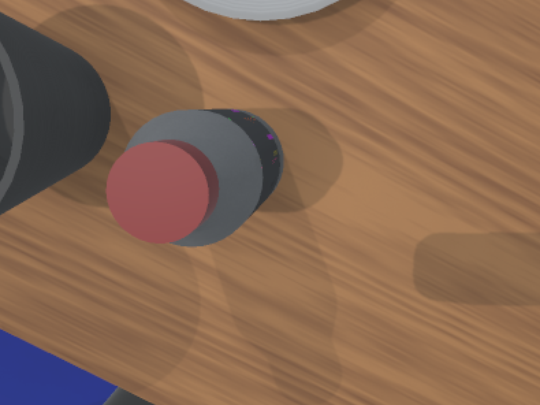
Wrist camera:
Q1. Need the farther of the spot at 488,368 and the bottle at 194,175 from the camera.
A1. spot at 488,368

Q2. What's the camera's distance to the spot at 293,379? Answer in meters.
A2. 0.293

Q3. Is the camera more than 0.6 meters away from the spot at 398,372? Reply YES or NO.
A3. NO

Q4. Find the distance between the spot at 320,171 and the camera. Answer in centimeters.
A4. 27.4

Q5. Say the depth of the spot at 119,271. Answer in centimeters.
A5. 29.7

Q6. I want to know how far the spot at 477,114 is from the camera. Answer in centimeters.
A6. 25.9

